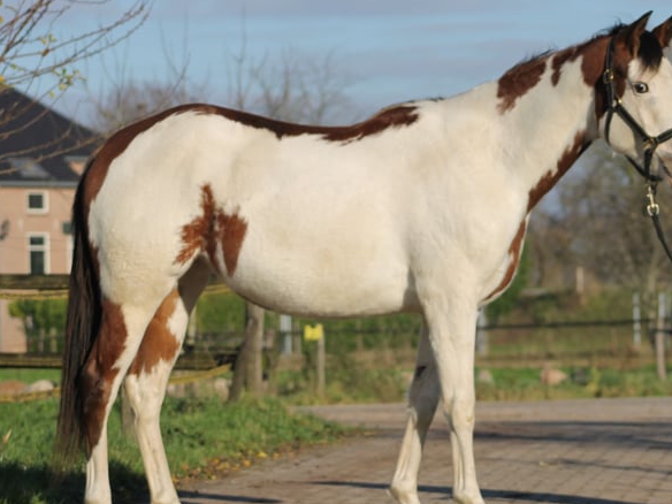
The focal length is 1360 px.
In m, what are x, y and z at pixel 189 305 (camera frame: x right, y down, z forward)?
(-0.88, 0.32, 8.16)

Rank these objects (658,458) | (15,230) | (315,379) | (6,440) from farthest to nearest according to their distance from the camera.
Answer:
(15,230)
(315,379)
(658,458)
(6,440)

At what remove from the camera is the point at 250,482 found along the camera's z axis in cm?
1028

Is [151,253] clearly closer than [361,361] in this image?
Yes

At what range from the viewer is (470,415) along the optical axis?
7.26m

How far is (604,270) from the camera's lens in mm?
37744

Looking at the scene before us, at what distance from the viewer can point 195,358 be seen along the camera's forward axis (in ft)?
48.9

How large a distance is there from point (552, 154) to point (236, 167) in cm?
175

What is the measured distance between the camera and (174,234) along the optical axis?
24.8ft

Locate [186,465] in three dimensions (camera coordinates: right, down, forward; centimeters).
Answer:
(-116, 166, 1056)

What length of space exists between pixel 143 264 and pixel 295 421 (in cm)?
705

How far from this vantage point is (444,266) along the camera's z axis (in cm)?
720

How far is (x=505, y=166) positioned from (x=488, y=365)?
78.7 ft

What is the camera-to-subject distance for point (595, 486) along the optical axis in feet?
32.1

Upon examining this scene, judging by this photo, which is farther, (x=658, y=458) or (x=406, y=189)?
(x=658, y=458)

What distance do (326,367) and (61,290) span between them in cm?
960

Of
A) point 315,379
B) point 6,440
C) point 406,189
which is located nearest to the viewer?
point 406,189

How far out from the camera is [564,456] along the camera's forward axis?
1209cm

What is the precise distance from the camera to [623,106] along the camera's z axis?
23.8ft

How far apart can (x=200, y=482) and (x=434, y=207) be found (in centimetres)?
387

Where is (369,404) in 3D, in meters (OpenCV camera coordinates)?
(0.52, 2.35, 20.89)

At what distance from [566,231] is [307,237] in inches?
1578

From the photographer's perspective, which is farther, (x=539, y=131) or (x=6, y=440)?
(x=6, y=440)
